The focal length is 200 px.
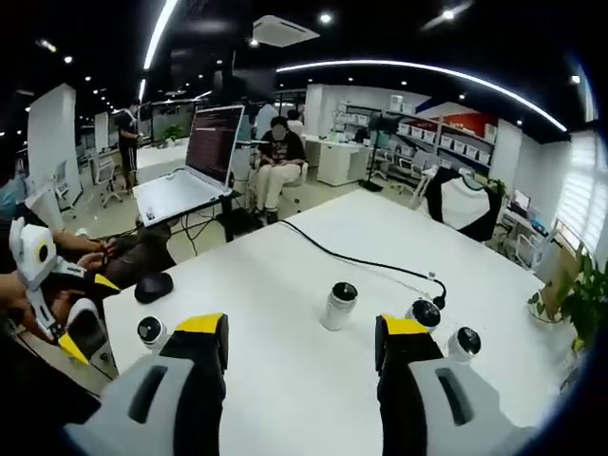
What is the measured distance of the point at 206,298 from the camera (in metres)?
0.354

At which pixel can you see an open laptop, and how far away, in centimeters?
(195, 161), 61.1 centimeters

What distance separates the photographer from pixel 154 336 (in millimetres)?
179

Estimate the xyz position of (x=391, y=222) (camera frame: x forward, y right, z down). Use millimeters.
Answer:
(748, 363, -15)

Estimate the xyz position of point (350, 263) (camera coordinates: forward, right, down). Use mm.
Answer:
(505, 126, 97)

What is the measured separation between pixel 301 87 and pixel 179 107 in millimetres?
3430

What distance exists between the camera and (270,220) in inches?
80.58

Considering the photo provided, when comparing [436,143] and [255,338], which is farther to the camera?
[436,143]

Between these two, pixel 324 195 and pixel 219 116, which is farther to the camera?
pixel 324 195

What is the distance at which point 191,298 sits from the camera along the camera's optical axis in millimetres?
346

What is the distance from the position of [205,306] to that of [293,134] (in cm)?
214.8

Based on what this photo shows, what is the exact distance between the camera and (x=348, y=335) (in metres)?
0.319

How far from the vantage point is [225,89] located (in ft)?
1.696

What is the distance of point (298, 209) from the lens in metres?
2.472

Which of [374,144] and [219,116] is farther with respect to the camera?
[374,144]

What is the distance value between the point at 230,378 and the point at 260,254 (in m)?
0.322

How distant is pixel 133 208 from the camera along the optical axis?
6.883ft

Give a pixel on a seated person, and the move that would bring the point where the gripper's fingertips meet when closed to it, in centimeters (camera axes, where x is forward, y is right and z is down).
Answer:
(278, 166), offset (182.4, -24.5, -66.3)

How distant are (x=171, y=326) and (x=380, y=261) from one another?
529mm
